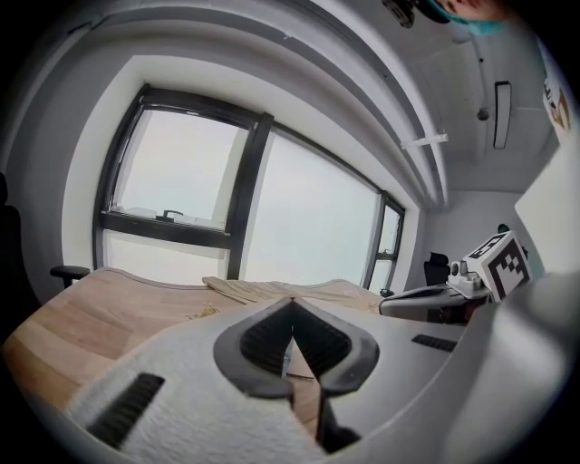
Figure out the depth difference between the surface at <408, 229> and the closer surface at <316, 214>
Use a full sentence.
Answer:
Depth-wise, the surface at <408, 229> exceeds the surface at <316, 214> by 81.9 cm.
Identify whichever of the surface at <240, 134> and the surface at <402, 150> lies farther from the camera. Use a full sentence.
Answer:
Seen from the camera, of the surface at <240, 134> and the surface at <402, 150> the further one is the surface at <402, 150>.
What distance is the surface at <285, 337> from the camera at? Use a full sentence.
Answer:
The surface at <285, 337> lies at roughly 8.5 cm from the camera.
